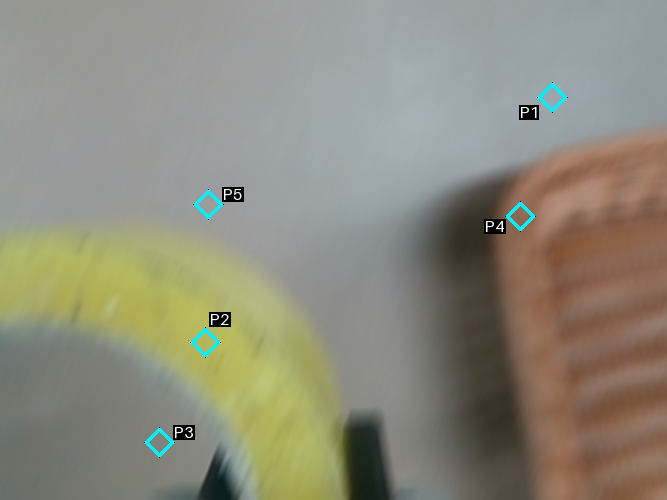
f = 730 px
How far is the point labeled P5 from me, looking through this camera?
0.326 m
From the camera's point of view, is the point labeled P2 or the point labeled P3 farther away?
The point labeled P3
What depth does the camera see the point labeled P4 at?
0.287 m
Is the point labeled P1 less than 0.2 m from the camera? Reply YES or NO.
NO
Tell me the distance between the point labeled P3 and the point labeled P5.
0.106 m
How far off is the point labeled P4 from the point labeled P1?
0.093 m
